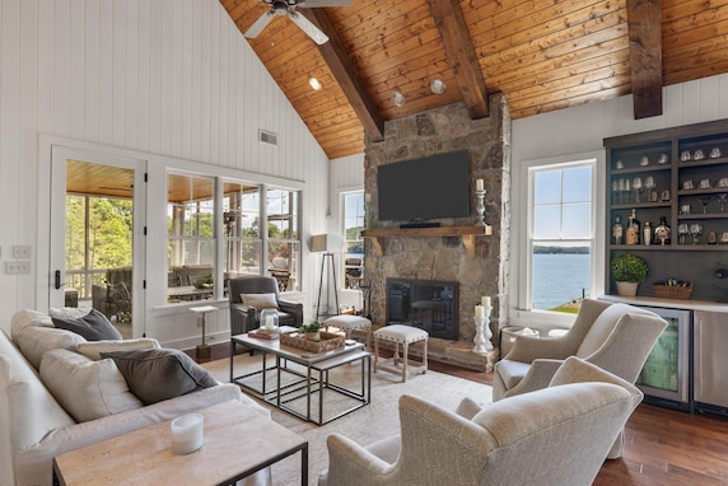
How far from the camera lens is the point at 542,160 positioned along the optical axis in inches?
173

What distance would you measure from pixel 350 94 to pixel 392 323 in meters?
3.19

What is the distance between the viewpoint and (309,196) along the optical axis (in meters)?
6.53

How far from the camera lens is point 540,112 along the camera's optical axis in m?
4.46

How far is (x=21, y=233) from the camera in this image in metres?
3.76

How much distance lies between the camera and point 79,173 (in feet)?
13.6

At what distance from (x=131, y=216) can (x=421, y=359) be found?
3.83 metres

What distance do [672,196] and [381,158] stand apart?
341cm

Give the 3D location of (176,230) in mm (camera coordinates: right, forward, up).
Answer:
(-2405, 4944, 154)

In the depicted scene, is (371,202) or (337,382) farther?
(371,202)

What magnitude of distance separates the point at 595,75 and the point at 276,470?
14.6 feet

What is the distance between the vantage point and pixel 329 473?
1484 millimetres

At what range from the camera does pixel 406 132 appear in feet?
17.4

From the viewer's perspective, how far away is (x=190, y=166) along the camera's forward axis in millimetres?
4973

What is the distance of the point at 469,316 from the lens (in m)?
4.67

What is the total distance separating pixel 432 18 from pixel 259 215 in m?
3.51

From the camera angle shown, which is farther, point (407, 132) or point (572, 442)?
point (407, 132)

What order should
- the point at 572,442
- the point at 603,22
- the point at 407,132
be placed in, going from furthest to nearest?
1. the point at 407,132
2. the point at 603,22
3. the point at 572,442

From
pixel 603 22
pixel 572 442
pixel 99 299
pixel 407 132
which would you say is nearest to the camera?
pixel 572 442

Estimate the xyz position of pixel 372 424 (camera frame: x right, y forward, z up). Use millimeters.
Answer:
(63, 2877, -1364)

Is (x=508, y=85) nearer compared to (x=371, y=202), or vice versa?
(x=508, y=85)

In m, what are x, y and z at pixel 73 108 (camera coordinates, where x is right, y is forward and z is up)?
(-3.04, 4.05, 1.40)

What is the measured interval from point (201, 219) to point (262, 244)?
99cm
